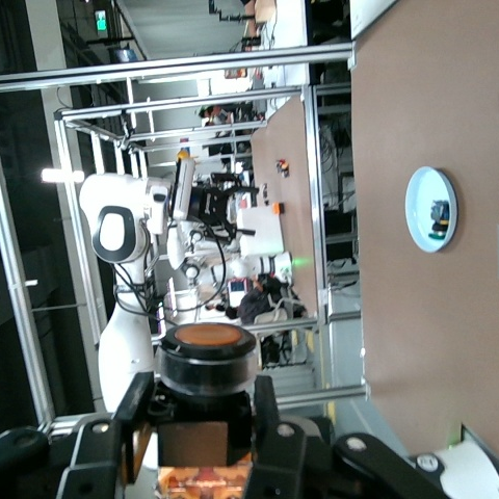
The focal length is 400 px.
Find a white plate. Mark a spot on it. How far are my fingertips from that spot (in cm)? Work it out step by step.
Where the fingertips would meet: at (205, 397), depth: about 16.4 cm
White plate: at (429, 186), depth: about 86.6 cm
Ahead = object depth - fingertip depth = 86.6 - 16.4 = 70.2 cm
Right of the fingertips: about 43.8 cm
Down from the fingertips: about -20.0 cm
Distance = sqrt(ahead^2 + right^2 + down^2) = sqrt(70.2^2 + 43.8^2 + (-20.0)^2) = 85.1 cm
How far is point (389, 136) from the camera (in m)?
1.055
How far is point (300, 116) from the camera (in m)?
2.053
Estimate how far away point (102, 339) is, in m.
0.726
